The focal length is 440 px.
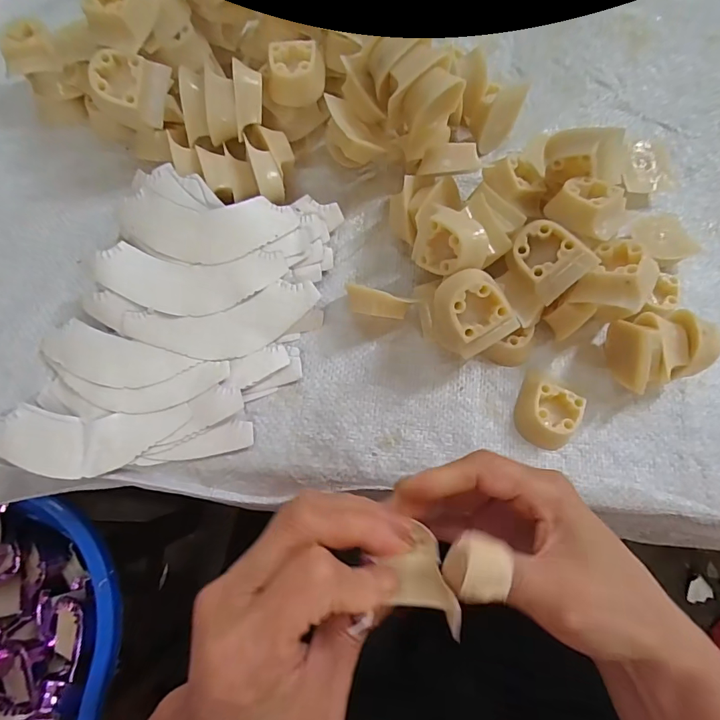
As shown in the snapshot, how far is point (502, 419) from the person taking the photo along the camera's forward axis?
10.97 inches

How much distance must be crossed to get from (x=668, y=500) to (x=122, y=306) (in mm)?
350

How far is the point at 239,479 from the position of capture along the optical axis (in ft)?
0.88

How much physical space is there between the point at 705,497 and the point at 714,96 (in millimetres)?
338

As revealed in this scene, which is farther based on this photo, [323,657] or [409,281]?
[409,281]

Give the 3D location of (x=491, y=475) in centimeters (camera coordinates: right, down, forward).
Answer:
(5.8, 5.1, 19.3)

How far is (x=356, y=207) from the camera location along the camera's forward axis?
1.043 ft

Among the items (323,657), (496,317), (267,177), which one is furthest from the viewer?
(267,177)

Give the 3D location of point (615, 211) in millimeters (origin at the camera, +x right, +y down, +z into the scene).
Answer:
(150, -87, 256)

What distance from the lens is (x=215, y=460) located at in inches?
10.40

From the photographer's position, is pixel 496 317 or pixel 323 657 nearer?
pixel 323 657

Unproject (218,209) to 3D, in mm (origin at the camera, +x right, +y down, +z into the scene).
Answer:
(-86, -91, 265)

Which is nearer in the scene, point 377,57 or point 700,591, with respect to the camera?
point 377,57

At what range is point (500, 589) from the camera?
0.548ft

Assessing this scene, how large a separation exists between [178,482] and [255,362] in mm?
86

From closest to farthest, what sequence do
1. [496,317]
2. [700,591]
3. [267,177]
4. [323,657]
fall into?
[323,657], [496,317], [267,177], [700,591]

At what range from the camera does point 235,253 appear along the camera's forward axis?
0.27 metres

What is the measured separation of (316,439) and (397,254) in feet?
0.47

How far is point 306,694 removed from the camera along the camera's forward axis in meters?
0.16

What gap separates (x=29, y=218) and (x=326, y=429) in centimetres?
25.8

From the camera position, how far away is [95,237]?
308 mm

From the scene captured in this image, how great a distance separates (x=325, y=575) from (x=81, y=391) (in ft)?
0.67

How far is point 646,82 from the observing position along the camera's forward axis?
1.210 feet
